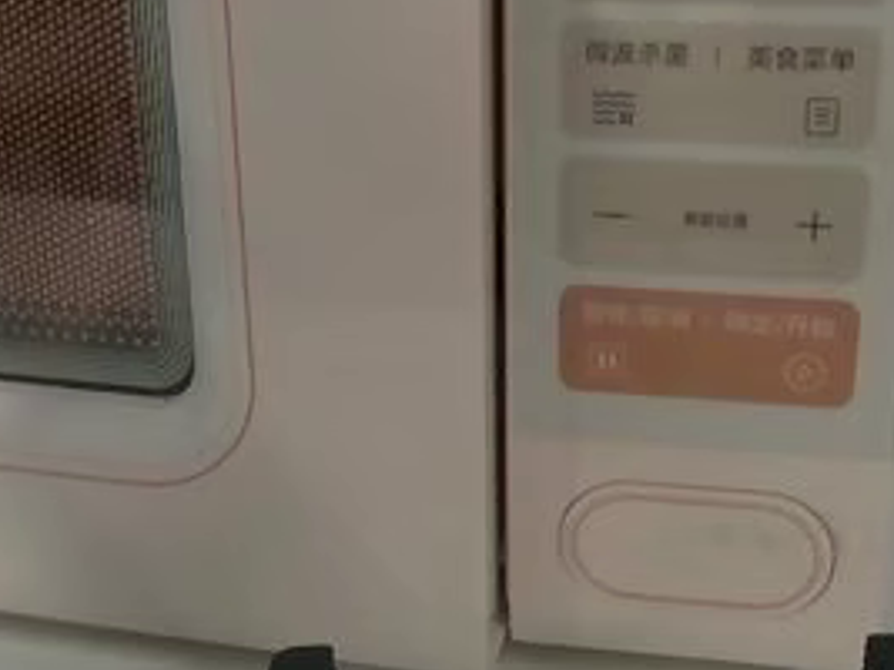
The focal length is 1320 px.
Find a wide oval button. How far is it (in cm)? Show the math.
Pixel: (698, 547)
Endpoints: (559, 534), (833, 558)
Span in the image = √((833 − 559)² + (558 − 534)²) = 275 px
Physical span ≈ 5.7 cm
Distance from the camera = focal length × physical span ÷ span in the image = 1320 × 5.7 ÷ 275 = 27.4 cm
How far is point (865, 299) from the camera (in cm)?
25.4
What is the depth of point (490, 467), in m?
0.28
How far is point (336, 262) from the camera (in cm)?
27.2
